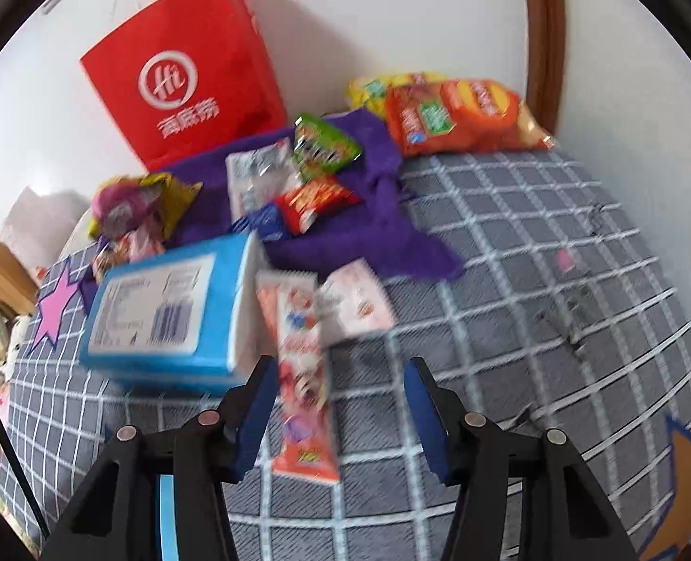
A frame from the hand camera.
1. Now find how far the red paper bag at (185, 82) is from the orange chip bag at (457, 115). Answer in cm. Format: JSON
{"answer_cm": 32.5}
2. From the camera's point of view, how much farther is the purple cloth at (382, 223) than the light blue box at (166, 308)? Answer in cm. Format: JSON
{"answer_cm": 4.0}
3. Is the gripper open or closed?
Open
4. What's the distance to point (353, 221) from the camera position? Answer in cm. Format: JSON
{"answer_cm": 23.5}
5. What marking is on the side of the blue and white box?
It has a pale label with a barcode on it.
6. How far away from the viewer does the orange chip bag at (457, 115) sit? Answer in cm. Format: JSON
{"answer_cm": 26.0}
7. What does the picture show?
A two-fingered black gripper reaches over a checked cloth holding snack packets, a blue and white box, a purple cloth and a red bag.
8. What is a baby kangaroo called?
A joey
